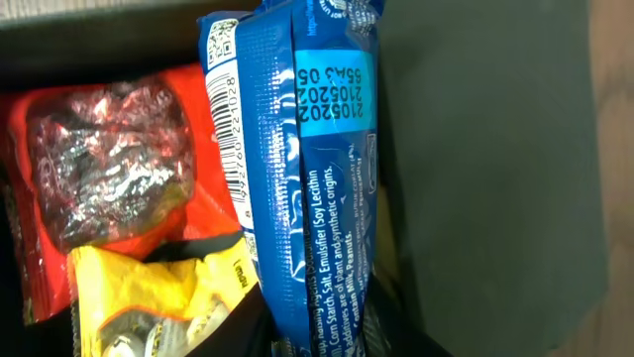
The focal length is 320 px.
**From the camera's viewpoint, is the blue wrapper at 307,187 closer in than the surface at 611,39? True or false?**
True

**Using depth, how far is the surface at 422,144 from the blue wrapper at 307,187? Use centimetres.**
15.6

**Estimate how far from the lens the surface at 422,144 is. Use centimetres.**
20.6

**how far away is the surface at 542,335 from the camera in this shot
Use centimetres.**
23.5

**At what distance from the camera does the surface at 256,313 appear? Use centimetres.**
6.9

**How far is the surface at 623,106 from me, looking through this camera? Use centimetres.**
22.5

